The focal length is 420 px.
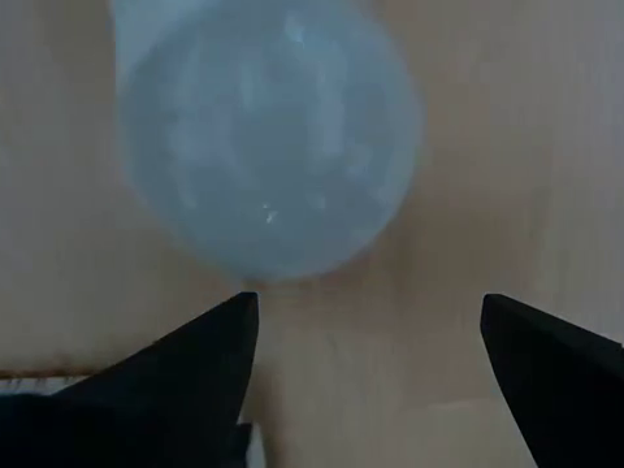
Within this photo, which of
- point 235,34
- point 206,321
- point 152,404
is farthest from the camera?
point 235,34

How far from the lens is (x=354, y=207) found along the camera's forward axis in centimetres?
12.0

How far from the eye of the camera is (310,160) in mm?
117

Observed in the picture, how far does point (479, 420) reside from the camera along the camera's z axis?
0.132 metres

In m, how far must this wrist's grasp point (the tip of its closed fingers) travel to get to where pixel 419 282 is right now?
0.025

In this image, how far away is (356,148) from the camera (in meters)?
0.116

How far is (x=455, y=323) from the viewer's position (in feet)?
0.418

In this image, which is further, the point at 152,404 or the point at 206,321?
the point at 206,321

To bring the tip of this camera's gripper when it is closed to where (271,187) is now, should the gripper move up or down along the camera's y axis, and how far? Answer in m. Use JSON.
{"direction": "up", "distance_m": 0.032}

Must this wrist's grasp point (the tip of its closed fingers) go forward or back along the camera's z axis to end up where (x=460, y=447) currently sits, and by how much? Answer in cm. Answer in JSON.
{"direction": "forward", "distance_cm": 2.5}

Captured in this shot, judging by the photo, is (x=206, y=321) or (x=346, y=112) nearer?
(x=206, y=321)

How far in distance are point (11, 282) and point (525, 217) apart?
0.503 ft

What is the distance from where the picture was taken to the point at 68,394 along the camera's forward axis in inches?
2.44

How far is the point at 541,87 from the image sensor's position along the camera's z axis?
116 mm

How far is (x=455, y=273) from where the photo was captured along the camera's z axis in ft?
0.410

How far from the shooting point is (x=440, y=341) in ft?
0.422

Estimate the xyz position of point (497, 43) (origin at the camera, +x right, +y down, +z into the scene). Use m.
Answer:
(0.051, -0.052, 0.114)

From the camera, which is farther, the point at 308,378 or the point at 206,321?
the point at 308,378

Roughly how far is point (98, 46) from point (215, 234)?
6.0 centimetres

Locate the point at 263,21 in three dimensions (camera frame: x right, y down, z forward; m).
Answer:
(-0.013, -0.056, 0.111)

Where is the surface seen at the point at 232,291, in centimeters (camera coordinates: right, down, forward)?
(-2.4, 1.7, 12.7)

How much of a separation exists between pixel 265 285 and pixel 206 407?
51 millimetres

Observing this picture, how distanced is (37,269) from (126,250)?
28mm

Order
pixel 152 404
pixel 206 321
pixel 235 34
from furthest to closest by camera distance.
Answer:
pixel 235 34, pixel 206 321, pixel 152 404

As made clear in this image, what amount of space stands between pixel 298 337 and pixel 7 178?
9.5 centimetres

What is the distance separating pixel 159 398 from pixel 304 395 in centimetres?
7.6

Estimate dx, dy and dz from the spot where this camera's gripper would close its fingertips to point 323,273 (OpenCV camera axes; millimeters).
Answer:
(-11, -7, 17)
